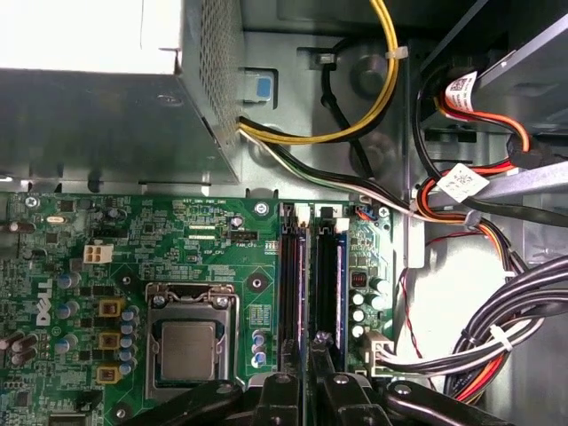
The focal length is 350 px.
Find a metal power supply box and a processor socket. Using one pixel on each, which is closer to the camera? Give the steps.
Metal power supply box: pixel (98, 115), depth ~ 9.2 cm
Processor socket: pixel (188, 346), depth ~ 19.6 cm
Comparison: 9.2 < 19.6
Answer: metal power supply box
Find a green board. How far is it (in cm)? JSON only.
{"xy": [214, 234], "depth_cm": 20.6}
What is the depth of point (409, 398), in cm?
9.1
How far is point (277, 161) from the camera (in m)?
0.219
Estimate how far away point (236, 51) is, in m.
0.172
